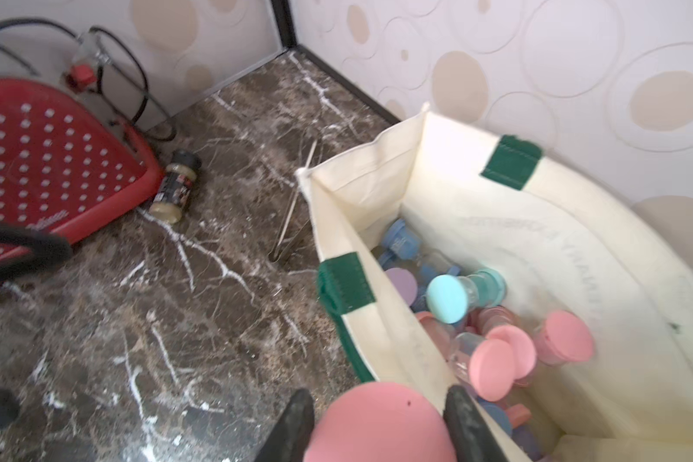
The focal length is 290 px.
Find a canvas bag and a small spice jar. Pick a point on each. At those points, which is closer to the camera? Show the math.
Canvas bag: pixel (671, 387), depth ≈ 20.5 cm
Small spice jar: pixel (169, 205), depth ≈ 42.2 cm
Comparison: 20.5 < 42.2
Closer to the camera: canvas bag
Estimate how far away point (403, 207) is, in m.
0.368
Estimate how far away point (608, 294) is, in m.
0.241
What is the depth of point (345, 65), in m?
0.607
